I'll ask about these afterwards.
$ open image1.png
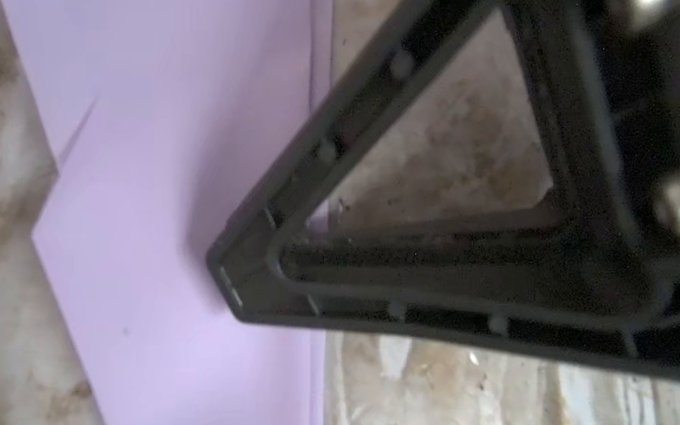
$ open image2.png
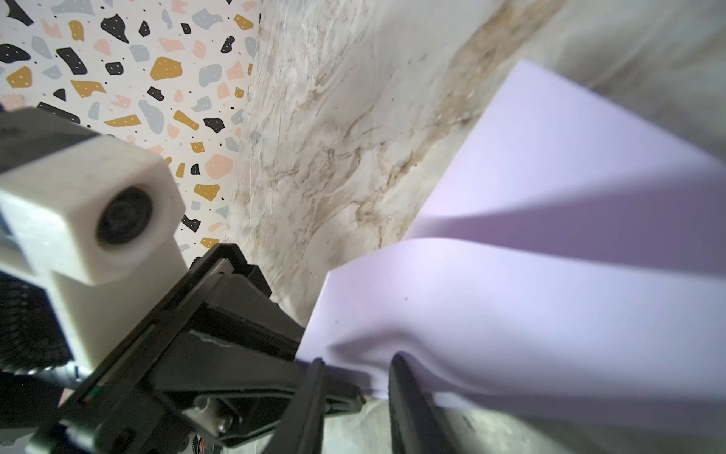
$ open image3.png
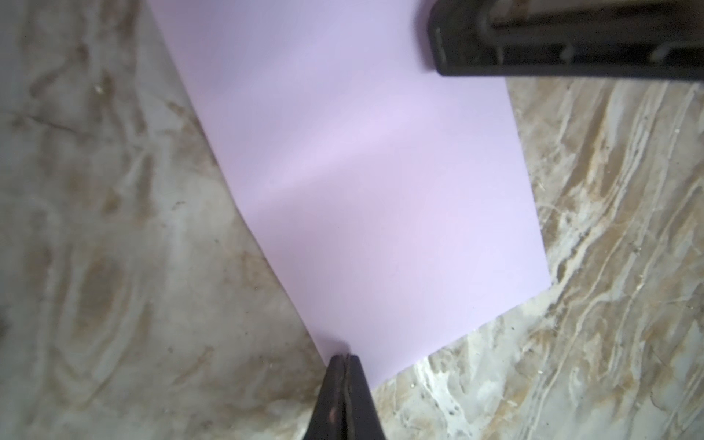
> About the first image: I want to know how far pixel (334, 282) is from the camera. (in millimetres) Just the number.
78
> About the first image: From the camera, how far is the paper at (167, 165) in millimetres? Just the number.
103
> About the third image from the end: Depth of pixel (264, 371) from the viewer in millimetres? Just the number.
96
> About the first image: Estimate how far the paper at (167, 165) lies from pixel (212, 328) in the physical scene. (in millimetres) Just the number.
35
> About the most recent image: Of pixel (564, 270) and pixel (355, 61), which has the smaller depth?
pixel (355, 61)
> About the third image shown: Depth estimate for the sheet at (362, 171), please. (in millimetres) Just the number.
84
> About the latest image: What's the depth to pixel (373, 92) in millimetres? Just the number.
80
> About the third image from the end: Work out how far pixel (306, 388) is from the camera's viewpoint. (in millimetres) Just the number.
98
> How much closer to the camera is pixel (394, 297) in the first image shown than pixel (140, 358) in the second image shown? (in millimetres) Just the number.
24
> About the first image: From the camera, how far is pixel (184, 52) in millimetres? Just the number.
112
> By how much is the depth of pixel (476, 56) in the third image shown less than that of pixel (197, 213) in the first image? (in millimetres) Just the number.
34
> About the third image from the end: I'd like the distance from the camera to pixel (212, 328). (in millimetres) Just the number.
96
